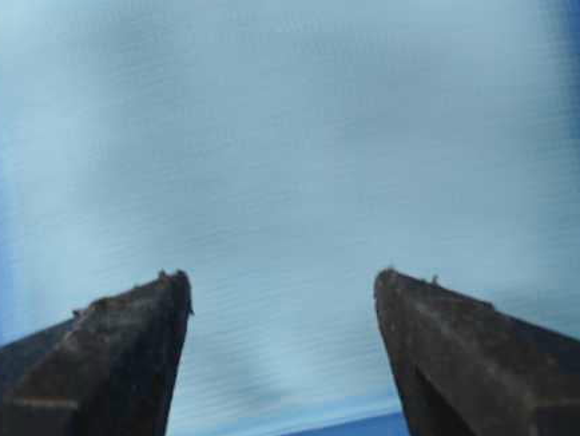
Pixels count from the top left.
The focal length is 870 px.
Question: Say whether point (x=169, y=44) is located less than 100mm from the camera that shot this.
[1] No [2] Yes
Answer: 1

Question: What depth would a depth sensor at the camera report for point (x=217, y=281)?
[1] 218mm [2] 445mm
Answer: 1

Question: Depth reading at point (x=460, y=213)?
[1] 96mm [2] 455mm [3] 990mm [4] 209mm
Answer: 4

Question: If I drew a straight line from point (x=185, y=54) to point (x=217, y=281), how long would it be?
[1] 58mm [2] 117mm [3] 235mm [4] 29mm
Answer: 1

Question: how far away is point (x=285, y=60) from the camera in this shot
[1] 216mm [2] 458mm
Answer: 1

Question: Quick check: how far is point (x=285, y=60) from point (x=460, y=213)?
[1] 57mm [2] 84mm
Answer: 1

